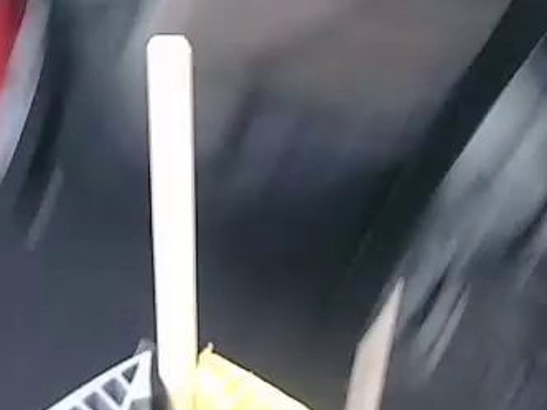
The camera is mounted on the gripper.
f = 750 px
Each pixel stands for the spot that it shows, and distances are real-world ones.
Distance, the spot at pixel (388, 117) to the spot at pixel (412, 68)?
approx. 5.2 centimetres

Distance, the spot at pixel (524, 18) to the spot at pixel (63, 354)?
approx. 37.5 centimetres

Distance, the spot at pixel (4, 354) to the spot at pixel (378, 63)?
approx. 36.1 centimetres

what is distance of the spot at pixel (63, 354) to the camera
approx. 41.3 centimetres

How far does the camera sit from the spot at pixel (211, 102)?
approx. 67.4 centimetres

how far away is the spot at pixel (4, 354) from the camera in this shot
approx. 40.2 centimetres

